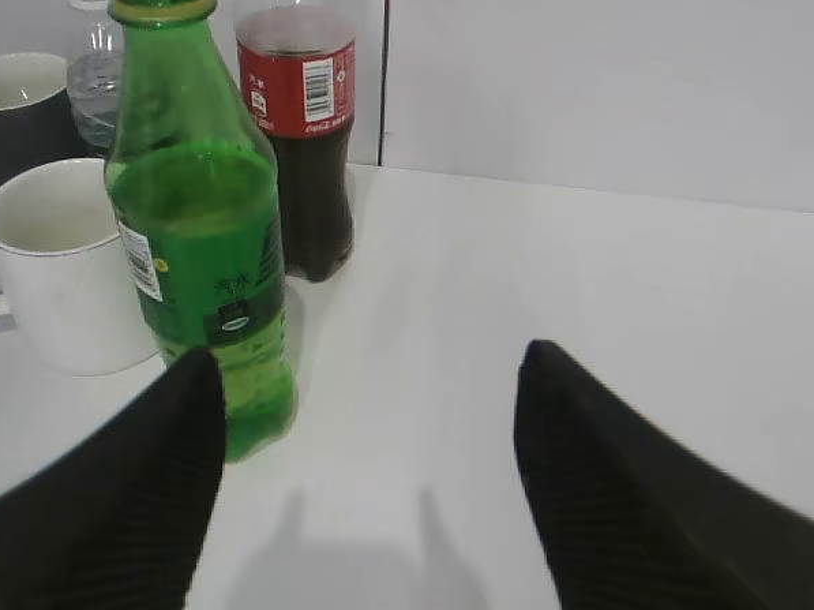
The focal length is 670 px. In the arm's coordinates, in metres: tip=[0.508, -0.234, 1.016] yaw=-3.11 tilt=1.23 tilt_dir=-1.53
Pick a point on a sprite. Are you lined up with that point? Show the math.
Sprite: at (199, 216)
Where the gripper would land, going straight down: below the image
Error right in the image ≈ -0.054 m
Error up in the image ≈ 0.094 m
Image right, in the arm's axes = (cos(yaw), sin(yaw)) = (cos(-3.11), sin(-3.11)) = (-1.000, -0.032)
Image up, in the arm's axes = (-sin(yaw), cos(yaw)) = (0.032, -1.000)
Move = error right × image right + error up × image up = -0.054 × (-1.000, -0.032) + 0.094 × (0.032, -1.000) = (0.057, -0.092) m
Target = tip + move = (0.508, -0.234) + (0.057, -0.092) = (0.565, -0.326) m
Length of the move = √(0.057² + (-0.092)²) = 0.108 m
Lined up (within 0.02 m)? 0.108 ≥ 0.02, so no
